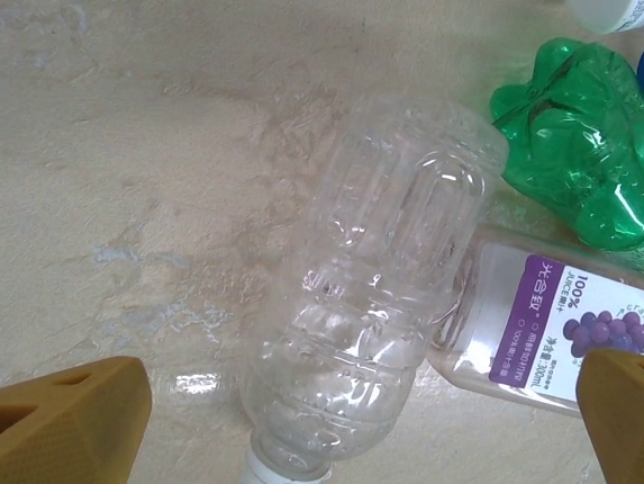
The straight-line distance between the gripper tips and the green bottle located at (607, 180) is 13cm.
The straight-line distance between the gripper tips and the grape-juice bottle located at (562, 328) is 12cm.
